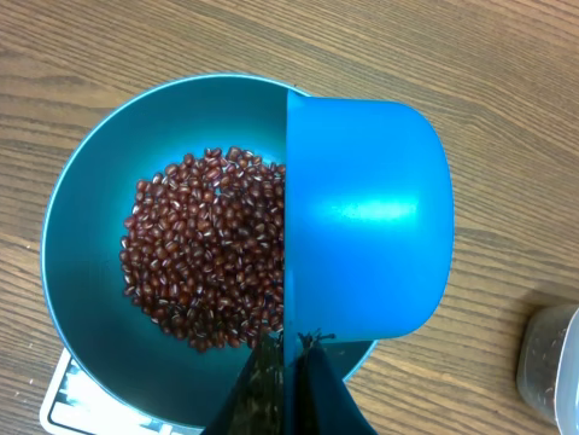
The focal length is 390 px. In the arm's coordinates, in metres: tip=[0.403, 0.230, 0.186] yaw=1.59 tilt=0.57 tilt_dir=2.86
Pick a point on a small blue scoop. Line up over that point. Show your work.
Small blue scoop: pixel (368, 219)
Spot straight below the gripper: (256, 299)
Offset right in the image ≈ 0.015 m
Offset up in the image ≈ 0.034 m
Image right, in the arm's axes = (cos(yaw), sin(yaw)) = (cos(1.59), sin(1.59)) = (-0.019, 1.000)
Image up, in the arm's axes = (-sin(yaw), cos(yaw)) = (-1.000, -0.019)
Move = offset right * image right + offset up * image up = 0.015 * (-0.019, 1.000) + 0.034 * (-1.000, -0.019) = (-0.034, 0.014) m
Target = tip + move = (0.403, 0.230) + (-0.034, 0.014) = (0.369, 0.244) m
Distance to move = sqrt((-0.034)^2 + 0.014^2) = 0.037 m
Lined up to begin with (within 0.02 m)? 0.037 >= 0.02, so no
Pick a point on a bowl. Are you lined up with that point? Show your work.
Bowl: pixel (212, 110)
Spot straight below the gripper: (256, 299)
Offset right in the image ≈ -0.027 m
Offset up in the image ≈ 0.105 m
Image right, in the arm's axes = (cos(yaw), sin(yaw)) = (cos(1.59), sin(1.59)) = (-0.019, 1.000)
Image up, in the arm's axes = (-sin(yaw), cos(yaw)) = (-1.000, -0.019)
Move = offset right * image right + offset up * image up = -0.027 * (-0.019, 1.000) + 0.105 * (-1.000, -0.019) = (-0.104, -0.029) m
Target = tip + move = (0.403, 0.230) + (-0.104, -0.029) = (0.299, 0.201) m
Distance to move = sqrt((-0.104)^2 + (-0.029)^2) = 0.108 m
Lined up (within 0.02 m)? 0.108 >= 0.02, so no
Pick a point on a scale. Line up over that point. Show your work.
Scale: pixel (81, 410)
Spot straight below the gripper: (256, 299)
Offset right in the image ≈ -0.105 m
Offset up in the image ≈ -0.069 m
Image right, in the arm's axes = (cos(yaw), sin(yaw)) = (cos(1.59), sin(1.59)) = (-0.019, 1.000)
Image up, in the arm's axes = (-sin(yaw), cos(yaw)) = (-1.000, -0.019)
Move = offset right * image right + offset up * image up = -0.105 * (-0.019, 1.000) + (-0.069) * (-1.000, -0.019) = (0.071, -0.104) m
Target = tip + move = (0.403, 0.230) + (0.071, -0.104) = (0.474, 0.126) m
Distance to move = sqrt(0.071^2 + (-0.104)^2) = 0.126 m
Lined up to begin with (within 0.02 m)? 0.126 >= 0.02, so no
